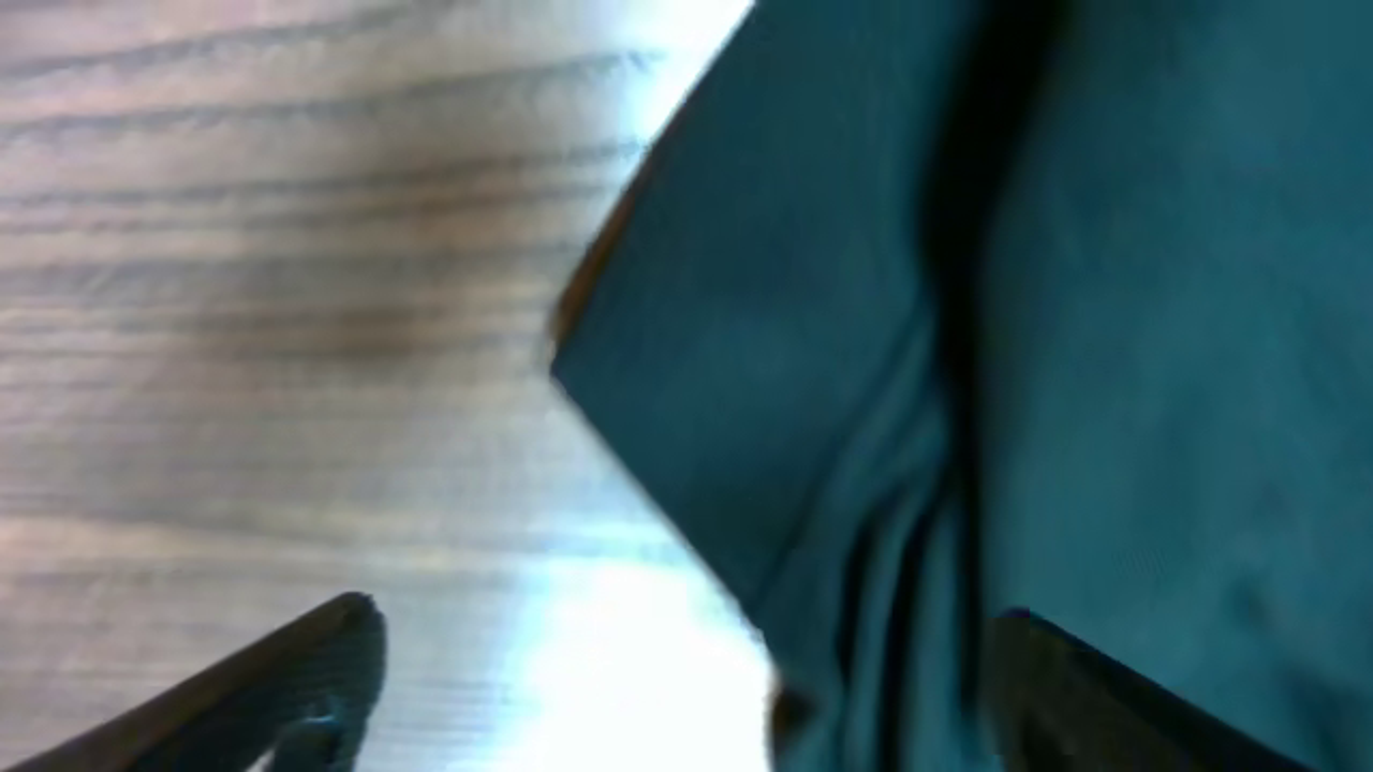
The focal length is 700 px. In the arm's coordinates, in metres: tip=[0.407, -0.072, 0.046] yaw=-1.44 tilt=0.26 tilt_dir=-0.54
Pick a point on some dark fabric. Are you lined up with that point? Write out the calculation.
Dark fabric: pixel (869, 451)
Where the gripper would land: (644, 492)
Gap right in the image: about 0.044 m
Gap up in the image: about 0.010 m
Image right, in the arm's axes = (cos(yaw), sin(yaw)) = (cos(-1.44), sin(-1.44)) = (0.130, -0.991)
Image up, in the arm's axes = (-sin(yaw), cos(yaw)) = (0.991, 0.130)
Move = gap right * image right + gap up * image up = 0.044 * (0.130, -0.991) + 0.010 * (0.991, 0.130) = (0.016, -0.042) m
Target = tip + move = (0.407, -0.072) + (0.016, -0.042) = (0.423, -0.114) m
Distance to move = sqrt(0.016^2 + (-0.042)^2) = 0.045 m
Lined up (within 0.02 m)? 0.045 >= 0.02, so no
